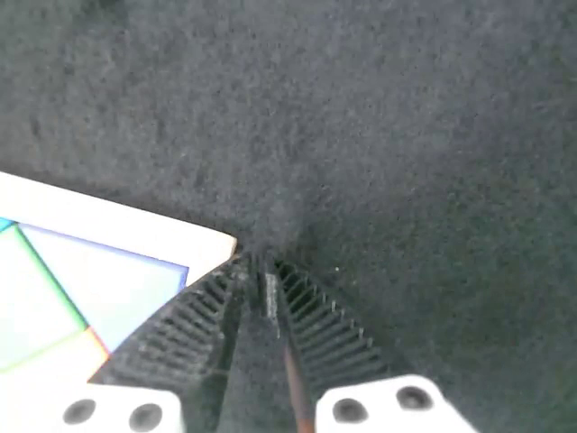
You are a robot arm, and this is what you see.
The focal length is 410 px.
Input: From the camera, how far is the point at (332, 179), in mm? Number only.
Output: 117
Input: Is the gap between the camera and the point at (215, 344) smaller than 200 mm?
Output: Yes
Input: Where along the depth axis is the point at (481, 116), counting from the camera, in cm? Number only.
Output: 11.2
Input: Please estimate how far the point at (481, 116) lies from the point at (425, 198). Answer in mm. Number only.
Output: 27
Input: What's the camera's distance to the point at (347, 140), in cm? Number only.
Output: 11.4
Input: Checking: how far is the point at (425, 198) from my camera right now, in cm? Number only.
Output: 11.8
